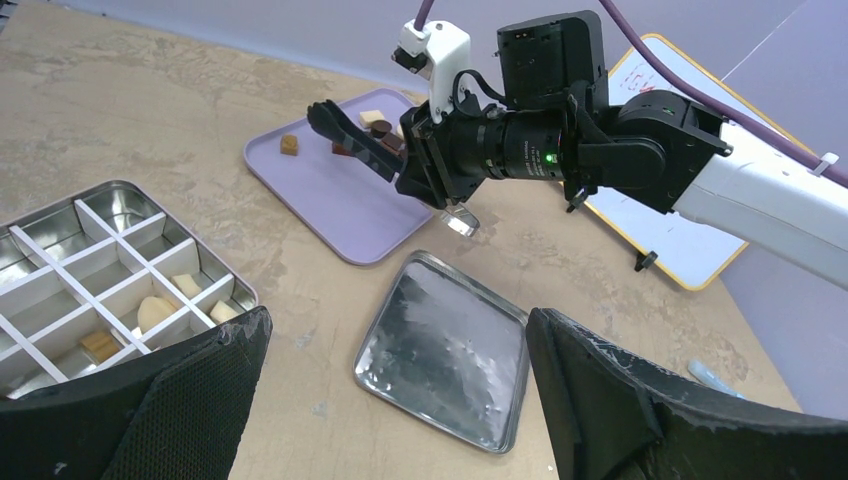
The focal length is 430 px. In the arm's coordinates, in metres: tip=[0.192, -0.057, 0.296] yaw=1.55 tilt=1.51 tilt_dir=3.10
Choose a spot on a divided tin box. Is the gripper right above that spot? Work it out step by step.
Divided tin box: pixel (100, 240)
Spot straight below the gripper: (288, 472)
Gap right in the picture: about -0.197 m
Gap up in the picture: about 0.161 m
Picture right, in the arm's axes = (cos(yaw), sin(yaw)) = (cos(1.55), sin(1.55)) = (0.021, 1.000)
Picture up, in the arm's axes = (-sin(yaw), cos(yaw)) = (-1.000, 0.021)
Move = gap right * picture right + gap up * picture up = -0.197 * (0.021, 1.000) + 0.161 * (-1.000, 0.021) = (-0.165, -0.194) m
New position = tip + move = (0.192, -0.057) + (-0.165, -0.194) = (0.027, -0.251) m
Distance to move = sqrt((-0.165)^2 + (-0.194)^2) = 0.255 m
Lined up (within 0.02 m)? 0.255 >= 0.02, so no
